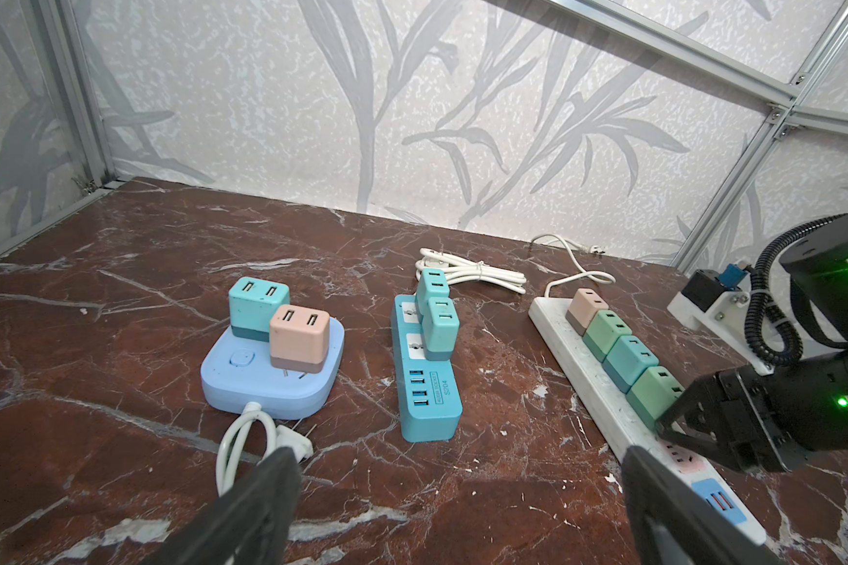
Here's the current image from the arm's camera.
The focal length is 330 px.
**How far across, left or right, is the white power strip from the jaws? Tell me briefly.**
Best guess: 12.8 centimeters to the right.

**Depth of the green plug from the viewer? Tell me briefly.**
32.5 centimeters from the camera.

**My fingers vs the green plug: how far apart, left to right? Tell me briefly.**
For the green plug: 19.6 centimeters to the right.

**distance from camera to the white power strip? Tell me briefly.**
About 44.7 centimeters.

